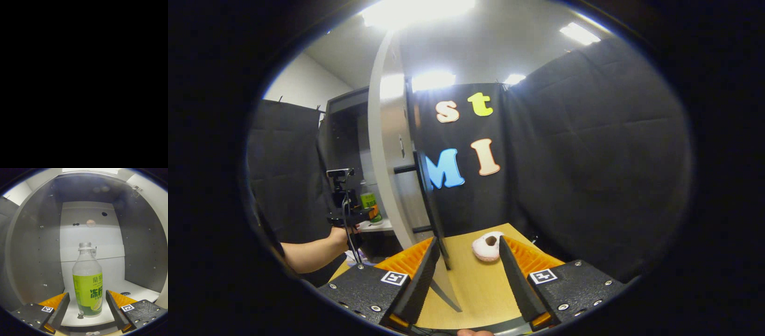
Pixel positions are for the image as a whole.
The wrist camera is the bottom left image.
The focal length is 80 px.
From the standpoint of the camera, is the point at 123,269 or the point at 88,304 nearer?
the point at 88,304

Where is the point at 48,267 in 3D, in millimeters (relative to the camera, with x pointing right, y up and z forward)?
(-117, -58, 221)

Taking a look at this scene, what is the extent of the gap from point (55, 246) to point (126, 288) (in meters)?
0.408

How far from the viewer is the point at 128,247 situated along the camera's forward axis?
36.9 centimetres

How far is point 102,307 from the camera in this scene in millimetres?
183

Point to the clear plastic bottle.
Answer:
(88, 280)

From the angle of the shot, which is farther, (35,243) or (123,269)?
(123,269)

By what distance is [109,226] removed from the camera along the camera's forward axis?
0.426 m

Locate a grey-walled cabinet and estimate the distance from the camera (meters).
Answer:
(35, 256), 0.155 meters

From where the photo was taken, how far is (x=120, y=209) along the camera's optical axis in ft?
1.178

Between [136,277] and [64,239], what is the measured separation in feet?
1.473

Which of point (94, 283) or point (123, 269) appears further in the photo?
point (123, 269)

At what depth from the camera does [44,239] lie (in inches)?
8.30

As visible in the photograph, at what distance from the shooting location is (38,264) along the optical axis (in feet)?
0.529

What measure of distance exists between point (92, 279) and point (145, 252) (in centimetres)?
27.3

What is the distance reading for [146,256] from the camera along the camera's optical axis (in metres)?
0.235

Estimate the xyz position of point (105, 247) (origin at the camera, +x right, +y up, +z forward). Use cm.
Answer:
(12.4, 3.1, 40.9)

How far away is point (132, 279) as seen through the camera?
12.87 inches

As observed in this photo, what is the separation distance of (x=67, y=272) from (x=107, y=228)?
370 millimetres
